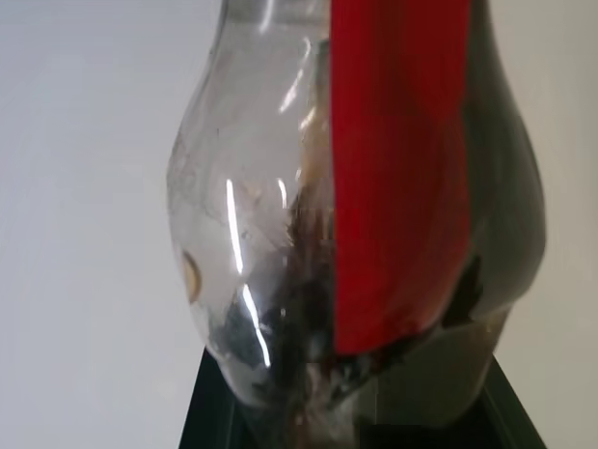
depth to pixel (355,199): 144 millimetres
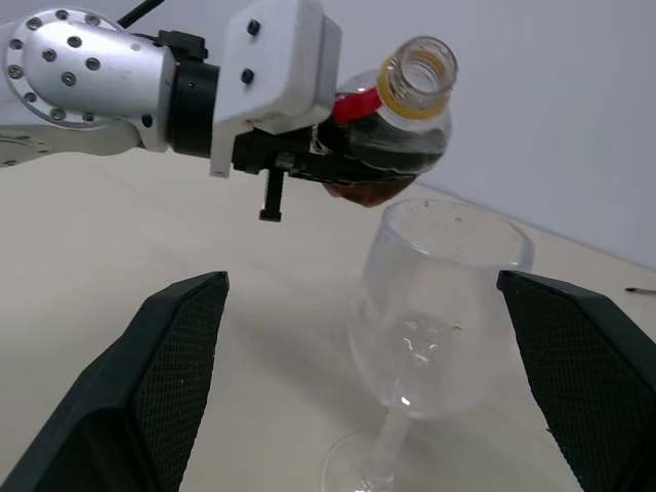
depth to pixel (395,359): 177 millimetres
